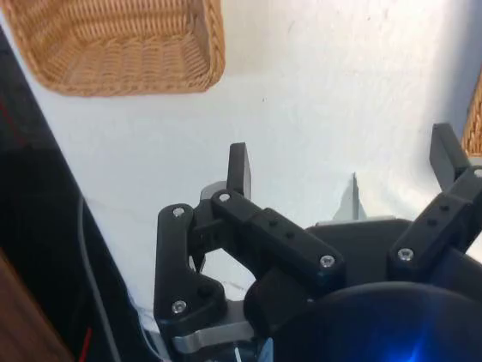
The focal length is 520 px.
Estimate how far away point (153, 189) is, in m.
0.73
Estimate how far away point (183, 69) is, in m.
0.54
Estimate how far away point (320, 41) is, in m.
0.56
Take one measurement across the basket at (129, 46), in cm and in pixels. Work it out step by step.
Physical size: about 19.6 cm
Opposite edges: (18, 48), (225, 48)
Size in the image = 225 - 18 = 207 px
